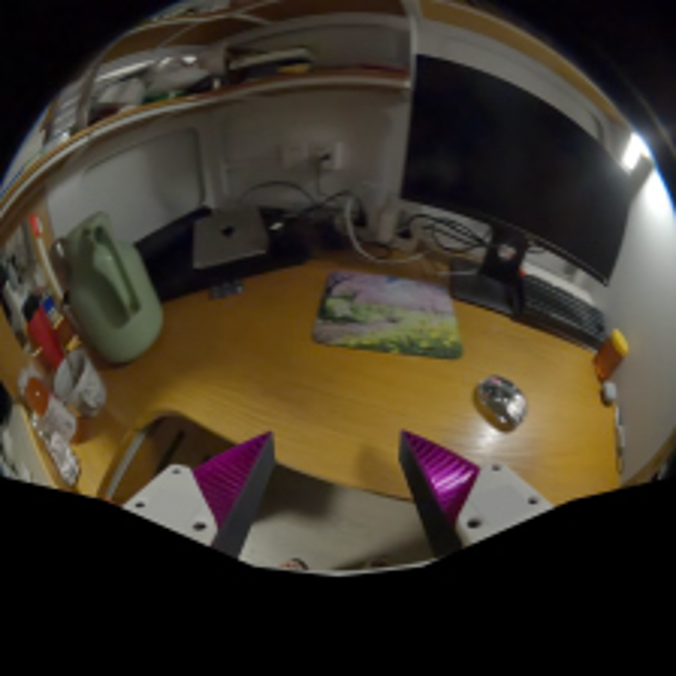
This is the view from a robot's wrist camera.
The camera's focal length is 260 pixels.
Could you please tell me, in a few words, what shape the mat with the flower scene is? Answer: Roughly rectangular
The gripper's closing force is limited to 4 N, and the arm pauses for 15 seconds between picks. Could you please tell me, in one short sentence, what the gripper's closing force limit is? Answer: The gripper's closing force is limited to 4 N.
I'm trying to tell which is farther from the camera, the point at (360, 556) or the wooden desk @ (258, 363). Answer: point at (360, 556)
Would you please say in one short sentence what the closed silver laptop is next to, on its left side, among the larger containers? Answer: The closed silver laptop is next to the green jug.
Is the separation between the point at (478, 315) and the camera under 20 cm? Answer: no
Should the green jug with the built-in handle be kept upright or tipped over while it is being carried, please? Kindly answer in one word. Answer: Upright
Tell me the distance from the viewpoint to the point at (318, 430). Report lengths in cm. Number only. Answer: 33.5
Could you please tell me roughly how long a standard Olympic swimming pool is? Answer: About 50 metres
